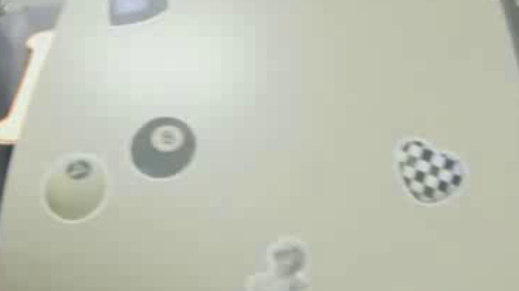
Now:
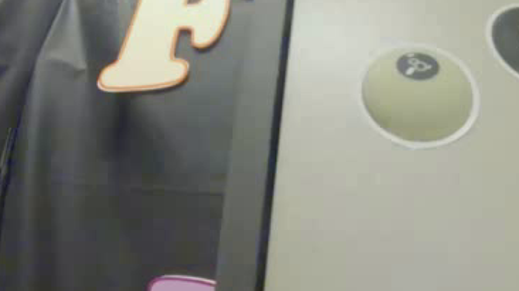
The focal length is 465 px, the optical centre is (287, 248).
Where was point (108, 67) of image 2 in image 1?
[1, 120]
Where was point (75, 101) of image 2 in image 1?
out of view
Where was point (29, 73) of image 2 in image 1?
out of view
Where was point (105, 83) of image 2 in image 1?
out of view
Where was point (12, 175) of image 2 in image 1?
out of view
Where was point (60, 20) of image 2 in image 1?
out of view
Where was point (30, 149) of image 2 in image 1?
out of view
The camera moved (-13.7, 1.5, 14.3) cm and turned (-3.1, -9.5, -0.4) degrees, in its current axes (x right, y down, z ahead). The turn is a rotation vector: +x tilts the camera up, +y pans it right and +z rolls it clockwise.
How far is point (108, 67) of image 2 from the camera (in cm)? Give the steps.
Match in image 1: (1, 120)
Lens distortion: too large to triangulate
Depth ≈ 75.8 cm
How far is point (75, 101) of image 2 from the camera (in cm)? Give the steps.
Match in image 1: out of view, so can't triangulate
Depth ≈ 76.1 cm
